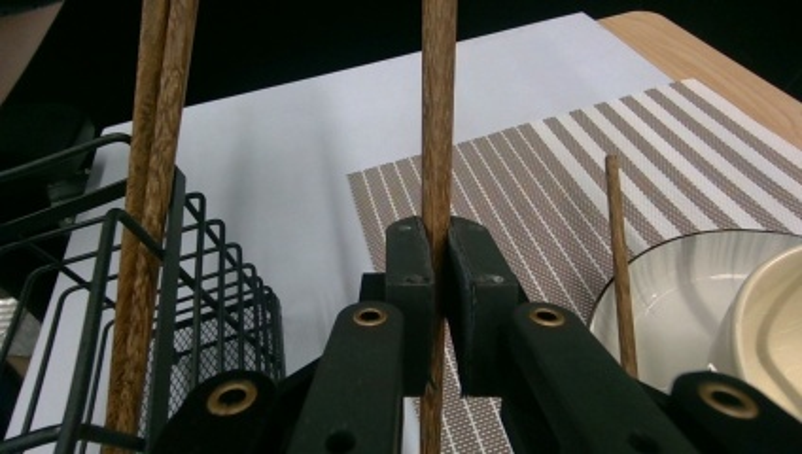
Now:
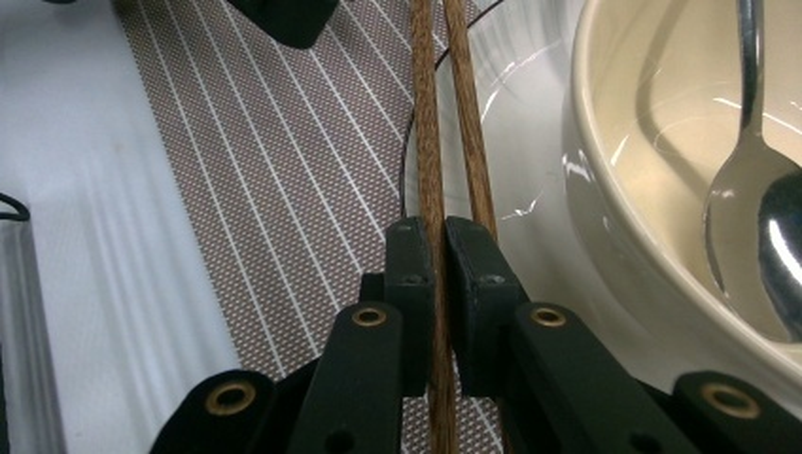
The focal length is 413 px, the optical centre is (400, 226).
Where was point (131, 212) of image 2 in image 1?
hidden
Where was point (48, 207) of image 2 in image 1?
[295, 322]
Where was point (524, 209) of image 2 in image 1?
hidden
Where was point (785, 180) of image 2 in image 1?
out of view
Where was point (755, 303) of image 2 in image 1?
out of view
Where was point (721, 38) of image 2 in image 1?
out of view
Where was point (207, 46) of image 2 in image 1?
hidden
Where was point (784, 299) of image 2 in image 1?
out of view
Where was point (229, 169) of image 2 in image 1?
hidden
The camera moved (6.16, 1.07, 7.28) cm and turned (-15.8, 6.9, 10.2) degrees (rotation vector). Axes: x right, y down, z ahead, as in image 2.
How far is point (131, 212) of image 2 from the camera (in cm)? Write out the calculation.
Same point in image 1: hidden, so can't triangulate
Depth by eye ~ 16.7 cm
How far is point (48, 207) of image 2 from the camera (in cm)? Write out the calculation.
Same point in image 1: (295, 322)
Lens distortion: small
Without the rotation = (295, 322) rotated by (15.8, -6.9, -10.2) degrees = (253, 230)
Parallax in x = 253 - 48 = 205 px
Pixels from centre = 253 - 400 = -147 px
Depth = (focal length * move right - pixels from centre * move ahead) / parallax = (413 * 6.16 - (-147) * 7.28) / 205 = (2544.08 - (-1070.16)) / 205 = 3614.24 / 205 = 17.6 cm
